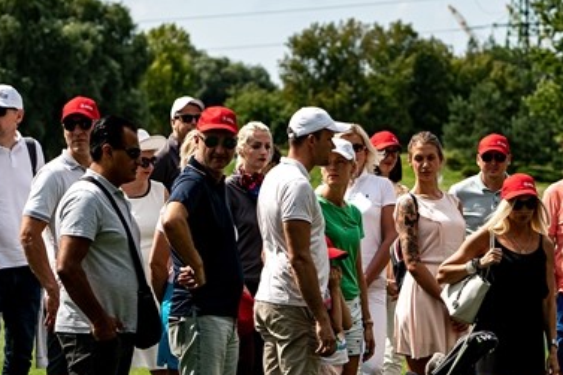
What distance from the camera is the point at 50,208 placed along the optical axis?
881 centimetres

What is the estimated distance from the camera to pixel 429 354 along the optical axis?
999 cm

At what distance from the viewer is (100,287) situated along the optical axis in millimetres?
7567

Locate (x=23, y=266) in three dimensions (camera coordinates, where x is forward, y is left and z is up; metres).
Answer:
(10.25, 1.93, -0.59)

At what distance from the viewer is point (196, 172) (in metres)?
8.07

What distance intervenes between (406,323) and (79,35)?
65685 millimetres

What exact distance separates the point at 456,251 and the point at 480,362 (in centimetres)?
100

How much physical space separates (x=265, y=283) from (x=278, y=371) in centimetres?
63

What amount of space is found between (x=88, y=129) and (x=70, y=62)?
2560 inches

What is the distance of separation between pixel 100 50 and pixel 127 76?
375 cm

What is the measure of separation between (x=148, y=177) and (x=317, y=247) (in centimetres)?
262

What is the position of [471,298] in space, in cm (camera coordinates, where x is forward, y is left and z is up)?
(889, -124, -72)

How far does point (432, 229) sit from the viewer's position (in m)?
10.2

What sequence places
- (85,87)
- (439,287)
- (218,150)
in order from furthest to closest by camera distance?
1. (85,87)
2. (439,287)
3. (218,150)

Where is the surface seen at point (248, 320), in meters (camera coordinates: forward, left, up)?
(9.69, 0.23, -0.94)

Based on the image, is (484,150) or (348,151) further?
(484,150)

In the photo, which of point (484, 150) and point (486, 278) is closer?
point (486, 278)

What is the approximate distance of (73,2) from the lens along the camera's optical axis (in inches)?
3112

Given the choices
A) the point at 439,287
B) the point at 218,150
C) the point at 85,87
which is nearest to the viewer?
the point at 218,150

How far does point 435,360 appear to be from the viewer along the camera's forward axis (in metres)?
7.48

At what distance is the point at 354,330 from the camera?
9.24m

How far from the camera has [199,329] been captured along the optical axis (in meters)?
7.92

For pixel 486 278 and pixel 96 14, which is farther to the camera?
pixel 96 14
